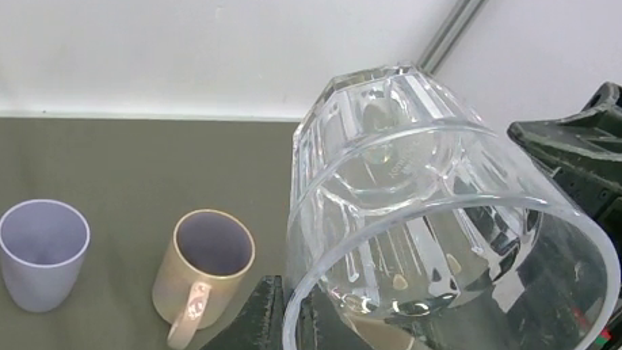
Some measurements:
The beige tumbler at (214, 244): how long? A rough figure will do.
139 millimetres.

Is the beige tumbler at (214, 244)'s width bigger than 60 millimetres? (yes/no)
Yes.

